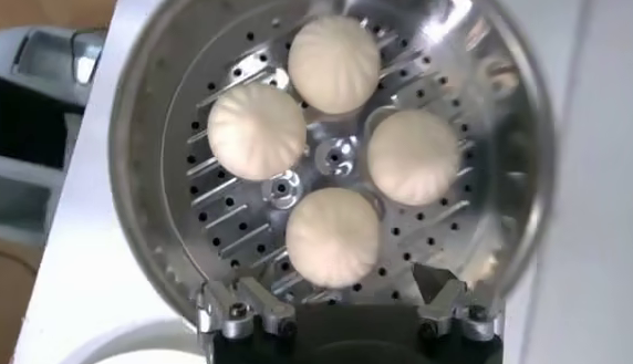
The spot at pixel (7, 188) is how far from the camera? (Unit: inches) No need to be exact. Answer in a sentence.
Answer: The spot at pixel (7, 188) sits about 37 inches away.
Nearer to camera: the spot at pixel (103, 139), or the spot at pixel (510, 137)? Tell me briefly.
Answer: The spot at pixel (510, 137), it seems.
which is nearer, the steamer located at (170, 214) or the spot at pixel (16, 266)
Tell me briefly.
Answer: The steamer located at (170, 214), by the look of it.
